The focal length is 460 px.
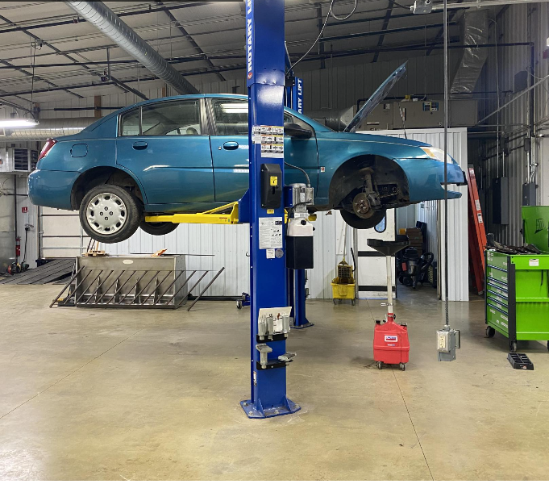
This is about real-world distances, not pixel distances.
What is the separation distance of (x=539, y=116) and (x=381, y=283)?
3.98 metres

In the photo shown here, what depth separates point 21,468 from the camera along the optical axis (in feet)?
8.96

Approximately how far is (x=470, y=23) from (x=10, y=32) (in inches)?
340

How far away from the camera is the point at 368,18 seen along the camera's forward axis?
9227mm

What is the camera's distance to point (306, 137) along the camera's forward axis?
4145mm

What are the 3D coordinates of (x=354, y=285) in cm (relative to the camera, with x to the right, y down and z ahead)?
(146, 80, 844)

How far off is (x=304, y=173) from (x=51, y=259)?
40.7 feet

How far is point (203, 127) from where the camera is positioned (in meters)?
4.15

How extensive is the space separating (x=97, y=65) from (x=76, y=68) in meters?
0.57

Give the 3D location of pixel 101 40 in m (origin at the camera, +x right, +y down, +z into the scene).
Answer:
(-3.31, -3.84, 8.84)

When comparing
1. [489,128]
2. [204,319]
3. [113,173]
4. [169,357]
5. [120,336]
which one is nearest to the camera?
[113,173]

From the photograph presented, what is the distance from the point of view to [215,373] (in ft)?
15.0

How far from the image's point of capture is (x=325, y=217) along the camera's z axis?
8.96 m

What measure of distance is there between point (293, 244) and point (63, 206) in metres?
2.26

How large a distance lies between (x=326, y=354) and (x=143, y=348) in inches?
86.4

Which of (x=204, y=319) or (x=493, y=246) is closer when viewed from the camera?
(x=493, y=246)

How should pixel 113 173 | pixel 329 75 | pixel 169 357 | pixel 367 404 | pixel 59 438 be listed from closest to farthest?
pixel 59 438 < pixel 367 404 < pixel 113 173 < pixel 169 357 < pixel 329 75

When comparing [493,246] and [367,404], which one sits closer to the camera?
[367,404]

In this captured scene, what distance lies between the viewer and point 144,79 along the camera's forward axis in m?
11.3

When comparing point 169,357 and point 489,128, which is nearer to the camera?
point 169,357

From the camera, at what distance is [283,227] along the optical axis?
3658mm

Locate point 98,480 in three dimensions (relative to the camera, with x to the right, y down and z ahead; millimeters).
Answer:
(-974, 1320, 2562)

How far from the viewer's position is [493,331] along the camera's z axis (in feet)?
19.3
